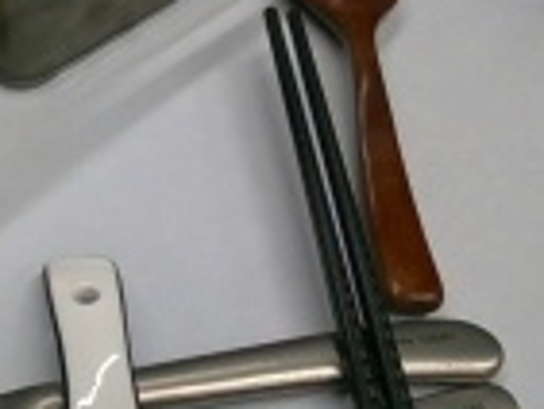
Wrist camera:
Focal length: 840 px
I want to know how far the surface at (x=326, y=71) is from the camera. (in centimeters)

27.7 cm

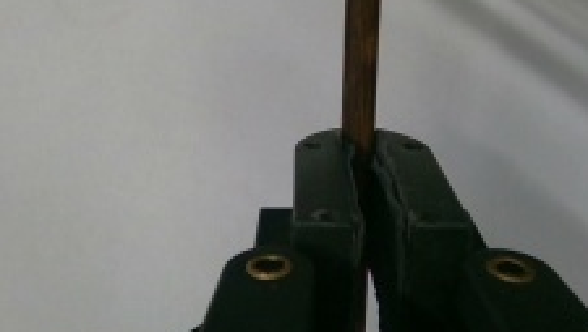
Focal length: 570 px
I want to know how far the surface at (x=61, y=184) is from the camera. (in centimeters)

18.2 cm

